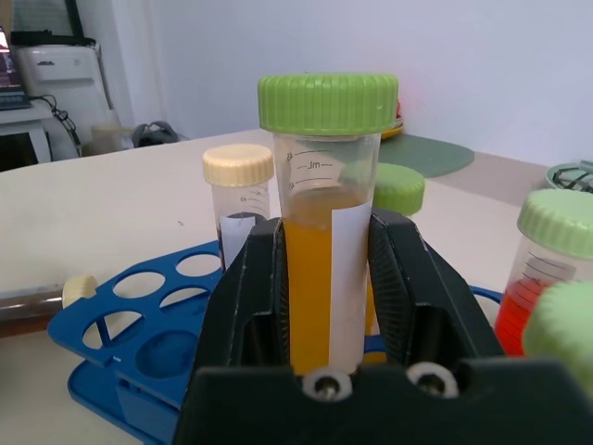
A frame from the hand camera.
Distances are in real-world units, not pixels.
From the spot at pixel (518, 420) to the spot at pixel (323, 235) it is 0.053 m.
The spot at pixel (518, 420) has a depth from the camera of 0.048 m.
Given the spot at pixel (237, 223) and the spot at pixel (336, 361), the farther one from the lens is the spot at pixel (237, 223).
